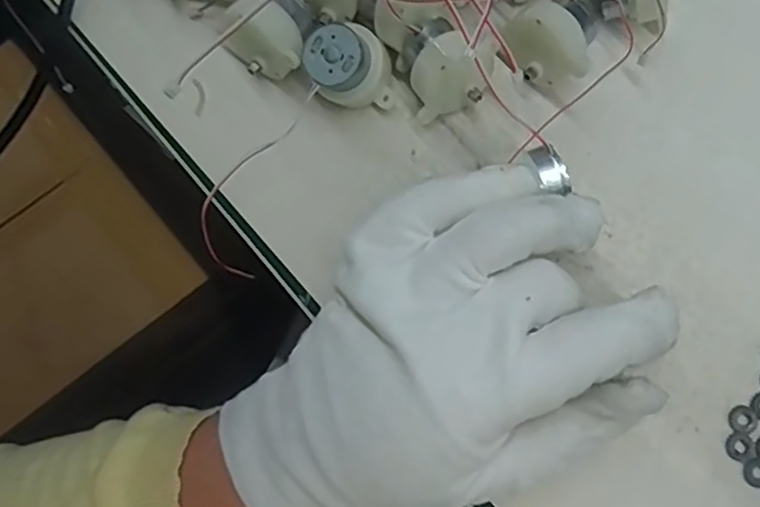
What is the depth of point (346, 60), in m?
0.237
